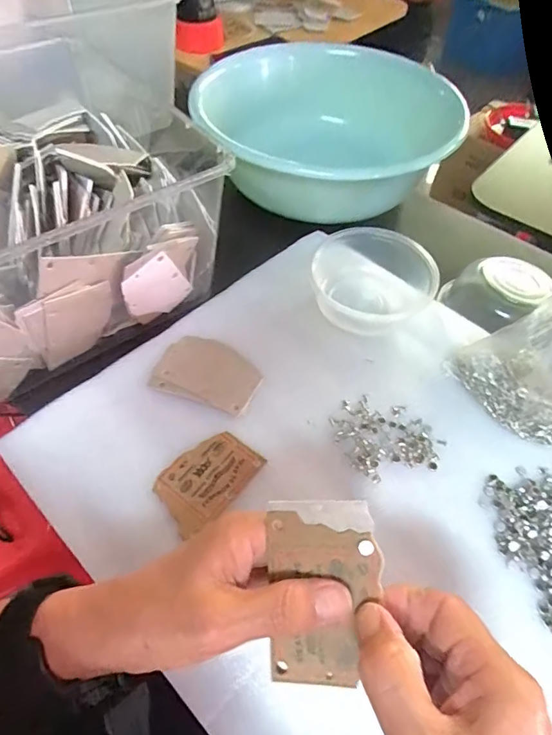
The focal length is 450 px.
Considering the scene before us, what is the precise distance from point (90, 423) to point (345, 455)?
0.202 m

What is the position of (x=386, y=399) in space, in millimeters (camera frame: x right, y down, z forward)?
(92, 27, 373)

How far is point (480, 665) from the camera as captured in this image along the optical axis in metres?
0.184

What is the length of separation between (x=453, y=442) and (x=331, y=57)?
1.637ft

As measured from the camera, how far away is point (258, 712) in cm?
25.9

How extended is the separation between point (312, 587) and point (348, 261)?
0.310 metres

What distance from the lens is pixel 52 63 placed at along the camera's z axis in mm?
493

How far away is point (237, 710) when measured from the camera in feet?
0.843

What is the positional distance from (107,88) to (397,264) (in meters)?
0.424

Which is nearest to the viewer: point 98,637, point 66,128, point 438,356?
point 98,637

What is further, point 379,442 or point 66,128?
point 66,128

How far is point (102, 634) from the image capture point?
20.9cm

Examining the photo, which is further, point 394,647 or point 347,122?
point 347,122

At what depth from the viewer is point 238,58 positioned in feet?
1.816

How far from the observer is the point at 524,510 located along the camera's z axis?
0.318 metres

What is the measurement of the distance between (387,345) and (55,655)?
0.319 meters

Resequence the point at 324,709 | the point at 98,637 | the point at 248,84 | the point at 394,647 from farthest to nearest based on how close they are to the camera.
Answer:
the point at 248,84 > the point at 324,709 > the point at 98,637 > the point at 394,647

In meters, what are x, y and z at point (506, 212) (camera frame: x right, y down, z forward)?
(0.328, -0.221, 0.645)

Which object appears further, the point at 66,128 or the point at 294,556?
the point at 66,128

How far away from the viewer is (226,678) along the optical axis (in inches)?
10.33

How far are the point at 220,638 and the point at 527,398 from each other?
0.962 ft

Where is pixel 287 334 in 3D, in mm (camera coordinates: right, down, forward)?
(10, -30, 404)

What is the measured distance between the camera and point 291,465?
13.31 inches
